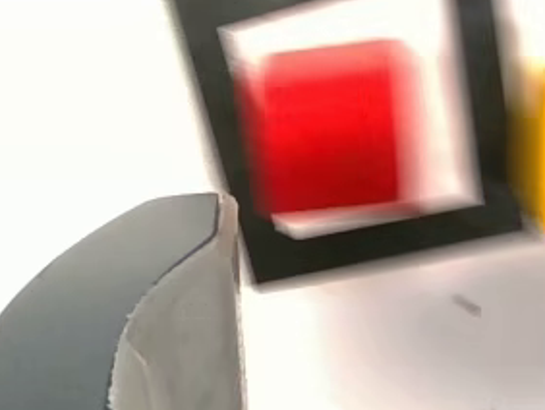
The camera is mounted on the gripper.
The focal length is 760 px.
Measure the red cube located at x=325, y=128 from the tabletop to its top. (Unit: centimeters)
4.1

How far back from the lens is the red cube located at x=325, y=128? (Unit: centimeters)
19.6

